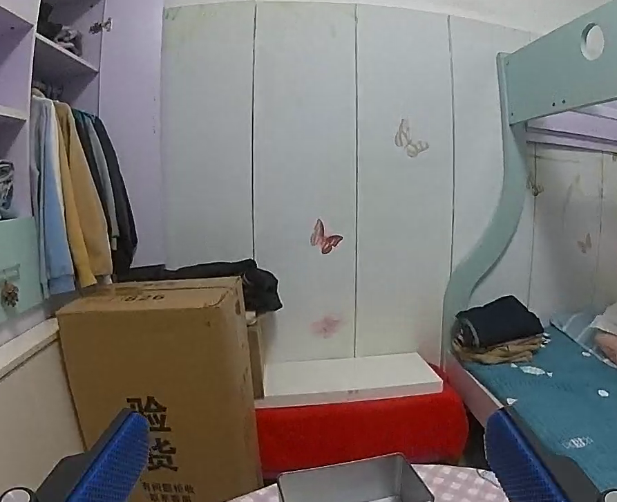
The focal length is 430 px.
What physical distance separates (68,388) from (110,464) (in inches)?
42.95

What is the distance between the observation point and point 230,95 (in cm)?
158.6

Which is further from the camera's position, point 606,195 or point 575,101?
point 606,195

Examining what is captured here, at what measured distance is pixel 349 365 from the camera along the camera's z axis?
1.664 m

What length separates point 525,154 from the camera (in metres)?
1.644

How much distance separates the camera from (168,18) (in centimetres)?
152.0

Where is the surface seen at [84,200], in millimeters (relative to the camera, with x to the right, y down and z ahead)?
(-660, -161, 1139)

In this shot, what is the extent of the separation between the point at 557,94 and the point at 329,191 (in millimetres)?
940

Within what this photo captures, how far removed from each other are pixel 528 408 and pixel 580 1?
78.61 inches

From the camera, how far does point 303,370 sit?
1.633m

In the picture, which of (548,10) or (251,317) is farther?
(548,10)

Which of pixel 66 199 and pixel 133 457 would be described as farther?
pixel 66 199

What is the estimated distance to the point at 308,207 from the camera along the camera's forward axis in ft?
5.450

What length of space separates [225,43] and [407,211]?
1.004m

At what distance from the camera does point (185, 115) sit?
62.24 inches

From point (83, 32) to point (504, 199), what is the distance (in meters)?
1.878

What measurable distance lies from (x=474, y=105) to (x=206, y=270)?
49.69 inches

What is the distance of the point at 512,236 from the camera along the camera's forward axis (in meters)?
1.686

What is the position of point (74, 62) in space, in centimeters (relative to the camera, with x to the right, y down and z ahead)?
(-84.0, -69.8, 127.1)

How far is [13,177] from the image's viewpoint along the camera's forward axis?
0.991m

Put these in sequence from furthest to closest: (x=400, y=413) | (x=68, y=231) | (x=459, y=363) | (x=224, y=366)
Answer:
(x=459, y=363) → (x=400, y=413) → (x=68, y=231) → (x=224, y=366)

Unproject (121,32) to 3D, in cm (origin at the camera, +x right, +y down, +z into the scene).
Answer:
(-74.2, -88.9, 143.5)

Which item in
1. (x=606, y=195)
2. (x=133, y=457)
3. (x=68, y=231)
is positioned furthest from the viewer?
(x=606, y=195)
